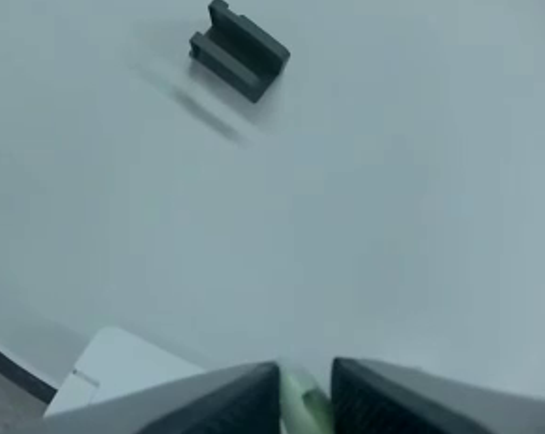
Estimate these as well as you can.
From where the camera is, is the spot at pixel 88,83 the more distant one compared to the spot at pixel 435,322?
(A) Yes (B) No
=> B
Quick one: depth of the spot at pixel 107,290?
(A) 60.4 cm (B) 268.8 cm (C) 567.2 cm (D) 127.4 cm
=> A
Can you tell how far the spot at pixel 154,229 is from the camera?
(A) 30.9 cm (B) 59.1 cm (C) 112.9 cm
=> B
